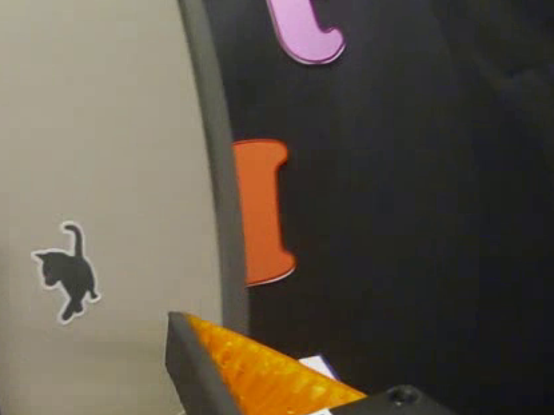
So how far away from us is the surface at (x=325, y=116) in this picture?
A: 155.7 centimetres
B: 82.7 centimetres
B
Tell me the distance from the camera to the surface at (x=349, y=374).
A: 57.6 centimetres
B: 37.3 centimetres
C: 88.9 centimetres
C
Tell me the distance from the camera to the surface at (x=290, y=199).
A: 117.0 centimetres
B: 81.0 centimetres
B
